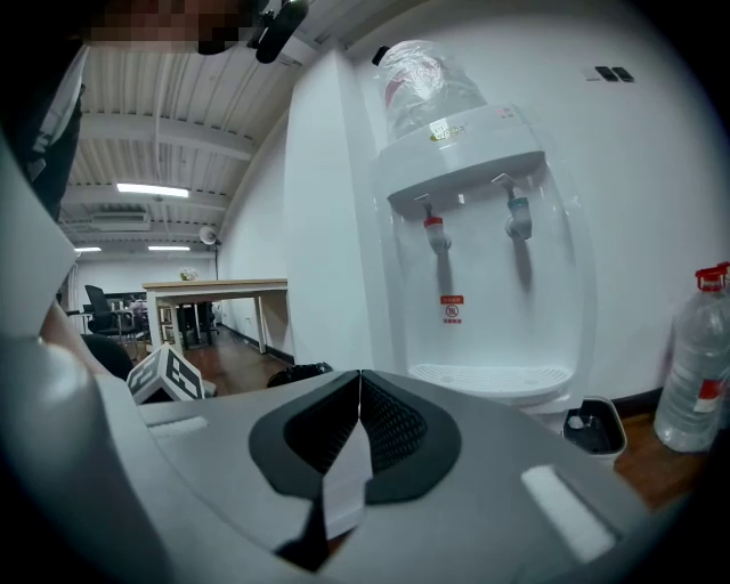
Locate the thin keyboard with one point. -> thin keyboard not visible
dispenser visible? Yes or no? -> yes
Depth estimate for the spot at pixel (364, 233), please. Give it in metres. -> 0.563
Distance of the wooden table from the lens, in metres? -> 0.814
